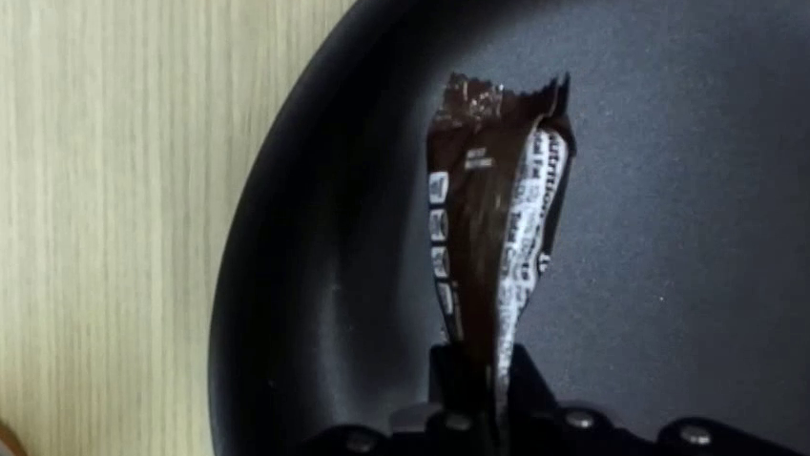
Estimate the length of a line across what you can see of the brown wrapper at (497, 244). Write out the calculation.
Real span ≈ 2.7 cm
Opposite edges: (431, 242), (550, 247)
Apparent span = √((550 − 431)² + (247 − 242)²) = 119 px
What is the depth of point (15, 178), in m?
0.216
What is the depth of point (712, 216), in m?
0.231
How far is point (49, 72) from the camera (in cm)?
20.8
